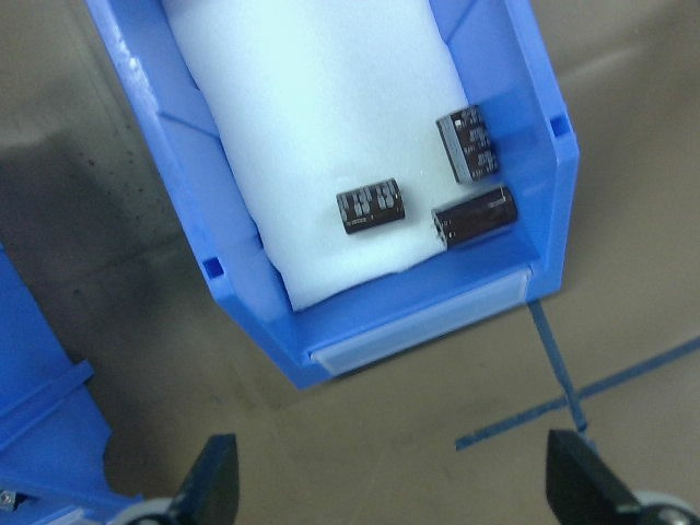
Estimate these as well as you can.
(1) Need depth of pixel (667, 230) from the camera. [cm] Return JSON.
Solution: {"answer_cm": 39.5}
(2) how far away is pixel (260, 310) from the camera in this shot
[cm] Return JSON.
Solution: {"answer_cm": 30.9}
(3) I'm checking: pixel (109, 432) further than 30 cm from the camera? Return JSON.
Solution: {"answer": true}
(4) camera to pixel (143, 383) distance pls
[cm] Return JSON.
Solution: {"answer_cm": 40.9}
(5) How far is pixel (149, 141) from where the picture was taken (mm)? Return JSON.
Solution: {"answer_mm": 255}
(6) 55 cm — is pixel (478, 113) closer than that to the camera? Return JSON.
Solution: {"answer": true}
